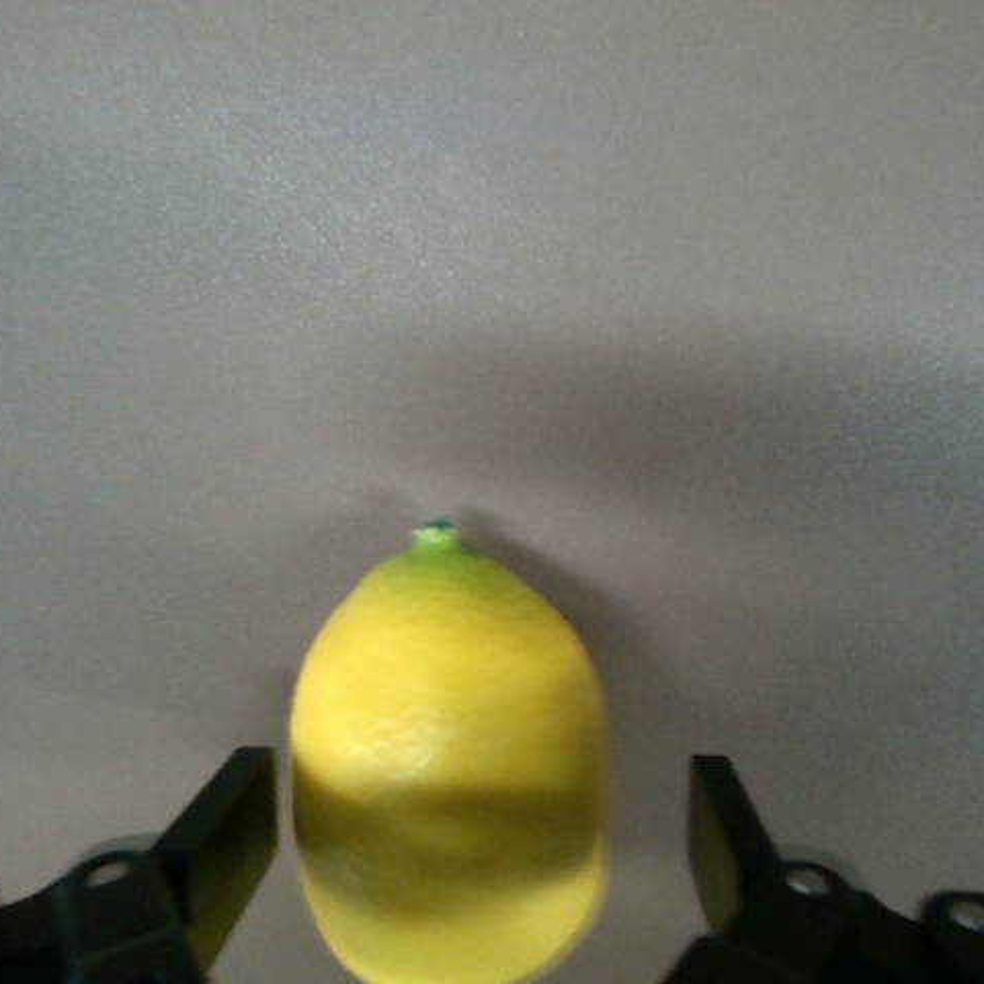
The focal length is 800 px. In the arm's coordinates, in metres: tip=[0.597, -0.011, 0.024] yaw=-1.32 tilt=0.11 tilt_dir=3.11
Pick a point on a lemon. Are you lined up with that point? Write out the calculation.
Lemon: at (447, 771)
Where the gripper would land: (483, 801)
Gap right in the picture ≈ -0.002 m
Gap up in the picture ≈ 0.024 m
Picture right, in the arm's axes = (cos(yaw), sin(yaw)) = (cos(-1.32), sin(-1.32)) = (0.248, -0.969)
Picture up, in the arm's axes = (-sin(yaw), cos(yaw)) = (0.969, 0.248)
Move = gap right * picture right + gap up * picture up = -0.002 * (0.248, -0.969) + 0.024 * (0.969, 0.248) = (0.023, 0.008) m
Target = tip + move = (0.597, -0.011) + (0.023, 0.008) = (0.620, -0.003) m
Length of the move = sqrt(0.023^2 + 0.008^2) = 0.024 m
Lined up (within 0.02 m)? 0.024 >= 0.02, so no
